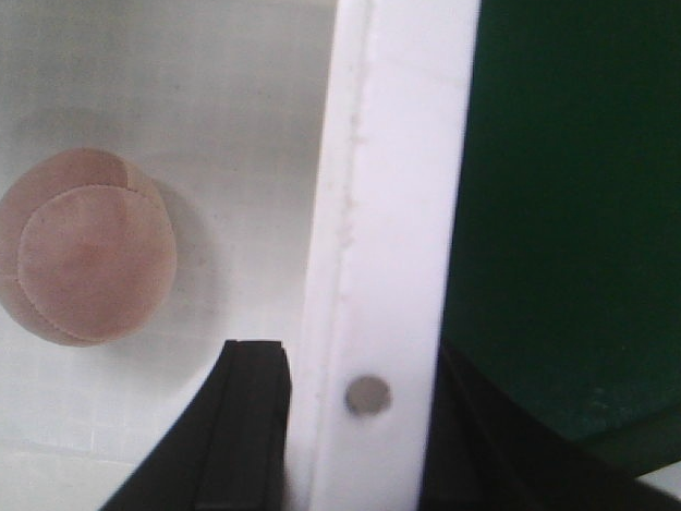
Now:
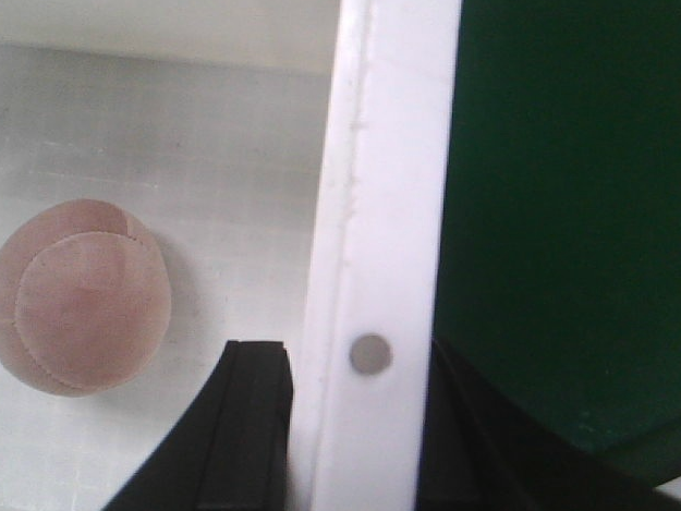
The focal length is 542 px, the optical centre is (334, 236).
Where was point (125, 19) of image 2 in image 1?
out of view
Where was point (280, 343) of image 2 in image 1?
[278, 343]
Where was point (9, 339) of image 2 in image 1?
[14, 295]
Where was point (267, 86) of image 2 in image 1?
[270, 21]
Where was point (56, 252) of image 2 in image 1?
[54, 207]
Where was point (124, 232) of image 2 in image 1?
[124, 185]
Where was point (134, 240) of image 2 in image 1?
[135, 192]
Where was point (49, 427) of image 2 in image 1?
[64, 372]
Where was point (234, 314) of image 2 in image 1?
[241, 264]
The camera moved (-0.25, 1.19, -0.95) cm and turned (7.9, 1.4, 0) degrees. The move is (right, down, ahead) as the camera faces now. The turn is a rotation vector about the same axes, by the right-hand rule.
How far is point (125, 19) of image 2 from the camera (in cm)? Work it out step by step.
In image 1: out of view, so can't triangulate
Estimated depth ≈ 25.5 cm
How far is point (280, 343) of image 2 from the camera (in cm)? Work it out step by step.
In image 1: (278, 343)
Lens distortion: small
With the camera's turn undone = (278, 343) rotated by (-7.9, -1.4, 0) degrees = (262, 424)
Shift in y = 424 - 343 = 81 px
Pixels from centre = 424 - 236 = 188 px
Depth = (focal length × move down - pixels from centre × move ahead) / shift = (542 × 1.19 - 188 × (-0.95)) / 81 = (644.98 - (-178.6)) / 81 = 823.58 / 81 = 10.2 cm
